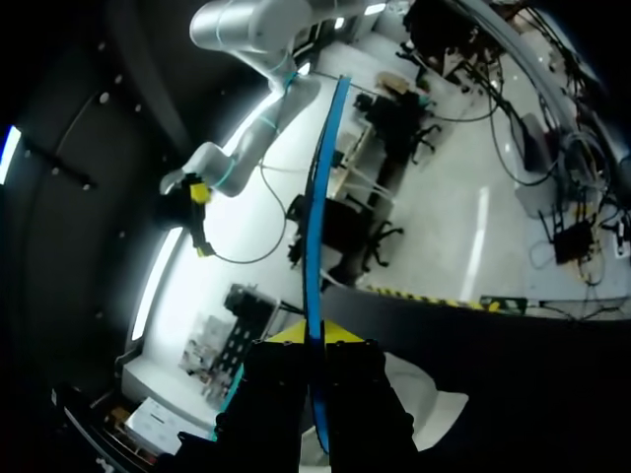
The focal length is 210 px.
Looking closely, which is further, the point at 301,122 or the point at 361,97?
the point at 301,122

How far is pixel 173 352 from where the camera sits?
2.478m

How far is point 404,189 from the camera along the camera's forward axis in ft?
7.967

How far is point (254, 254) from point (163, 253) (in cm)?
135.3

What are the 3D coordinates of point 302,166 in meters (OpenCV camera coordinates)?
(-0.248, -1.234, 3.200)

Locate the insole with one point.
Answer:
(317, 227)

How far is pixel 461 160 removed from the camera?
4.738 feet

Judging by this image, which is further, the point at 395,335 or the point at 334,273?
the point at 334,273

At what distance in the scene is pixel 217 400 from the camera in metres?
2.331

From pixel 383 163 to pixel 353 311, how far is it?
141.50 inches

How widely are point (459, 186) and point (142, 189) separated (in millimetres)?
3792

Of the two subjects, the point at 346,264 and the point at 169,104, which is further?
the point at 346,264

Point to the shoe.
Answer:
(426, 408)

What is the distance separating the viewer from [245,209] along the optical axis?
2970 mm

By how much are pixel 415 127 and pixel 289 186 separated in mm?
2155

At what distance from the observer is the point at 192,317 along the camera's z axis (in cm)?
262.3

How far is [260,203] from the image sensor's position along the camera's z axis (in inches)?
118.56

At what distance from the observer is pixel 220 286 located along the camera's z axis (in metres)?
2.756

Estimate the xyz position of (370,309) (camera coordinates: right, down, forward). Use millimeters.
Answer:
(103, 132, 384)
